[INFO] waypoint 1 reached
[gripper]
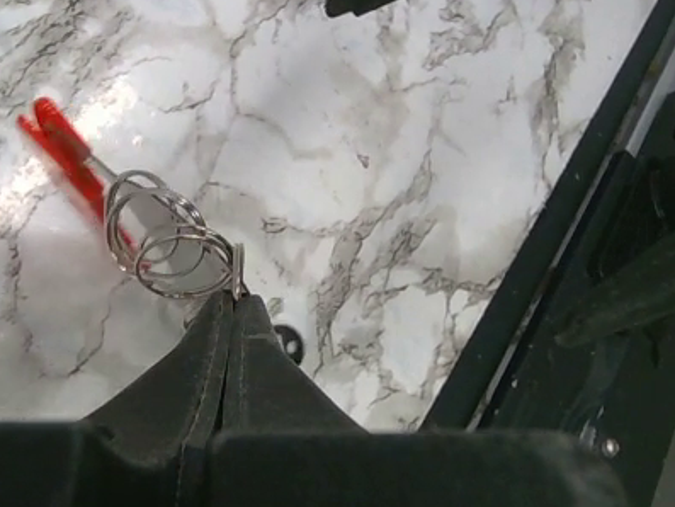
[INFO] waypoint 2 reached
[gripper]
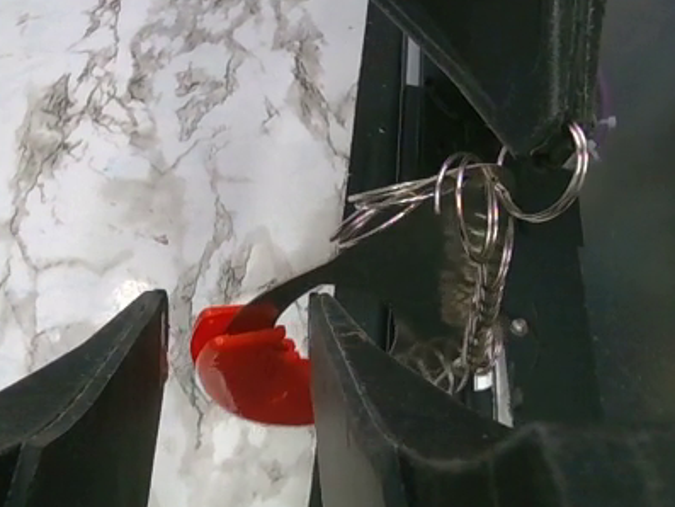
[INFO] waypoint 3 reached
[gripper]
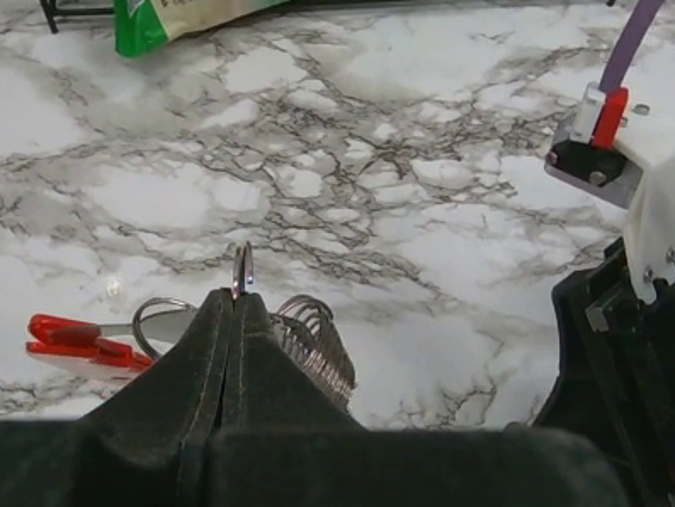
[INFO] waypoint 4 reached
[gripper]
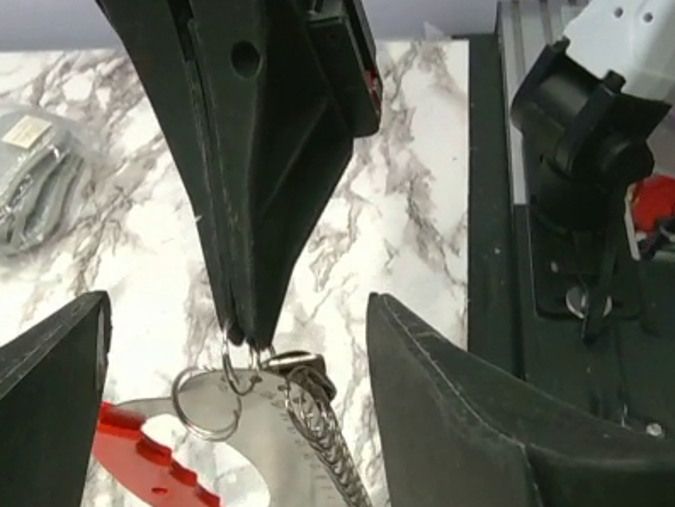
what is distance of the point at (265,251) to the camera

Maybe 0.191 m.

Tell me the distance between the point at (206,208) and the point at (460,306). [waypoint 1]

I'd say 0.153 m.

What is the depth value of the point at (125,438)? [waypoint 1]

The camera is 0.071 m from the point at (125,438).

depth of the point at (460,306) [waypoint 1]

Close to 0.373 m.

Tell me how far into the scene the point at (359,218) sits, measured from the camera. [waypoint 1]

It's about 0.347 m away.

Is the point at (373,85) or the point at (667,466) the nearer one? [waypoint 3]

the point at (667,466)

